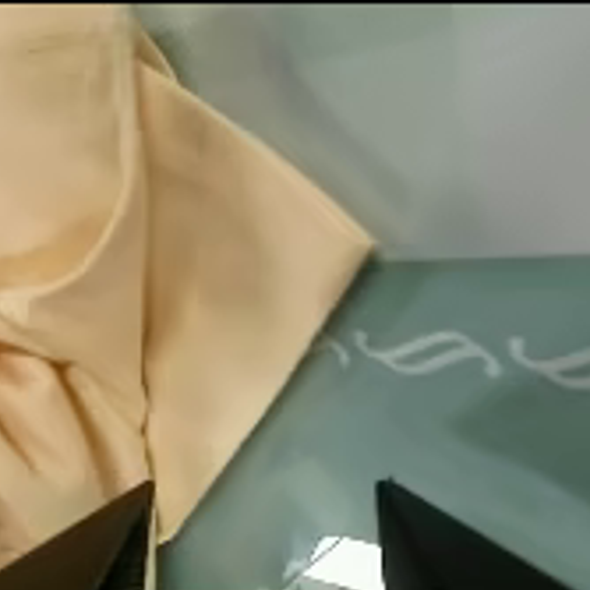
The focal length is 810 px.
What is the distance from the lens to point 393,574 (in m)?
0.177

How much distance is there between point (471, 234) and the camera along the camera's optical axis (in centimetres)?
15.7

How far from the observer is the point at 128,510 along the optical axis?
16.9 centimetres

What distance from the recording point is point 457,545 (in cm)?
15.3

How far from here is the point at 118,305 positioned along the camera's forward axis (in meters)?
0.231

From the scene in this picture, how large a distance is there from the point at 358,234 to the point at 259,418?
0.208 feet

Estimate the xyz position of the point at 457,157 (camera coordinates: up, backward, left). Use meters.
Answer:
(0.026, -0.154, -0.030)

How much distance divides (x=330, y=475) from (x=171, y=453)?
66mm

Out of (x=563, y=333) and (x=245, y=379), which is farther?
(x=245, y=379)

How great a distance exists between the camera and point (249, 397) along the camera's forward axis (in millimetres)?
213

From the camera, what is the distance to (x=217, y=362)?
0.219m

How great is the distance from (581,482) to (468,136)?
6.8 cm

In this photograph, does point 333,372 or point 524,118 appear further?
point 333,372

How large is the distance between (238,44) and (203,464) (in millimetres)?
119

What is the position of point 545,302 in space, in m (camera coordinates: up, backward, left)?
(-0.001, -0.150, -0.046)

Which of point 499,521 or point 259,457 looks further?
point 259,457

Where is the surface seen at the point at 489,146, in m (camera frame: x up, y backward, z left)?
(0.027, -0.150, -0.035)

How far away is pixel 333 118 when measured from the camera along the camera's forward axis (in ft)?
0.563

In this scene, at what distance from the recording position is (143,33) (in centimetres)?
20.3

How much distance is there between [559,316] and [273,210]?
0.228 ft

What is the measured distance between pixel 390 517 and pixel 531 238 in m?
0.070
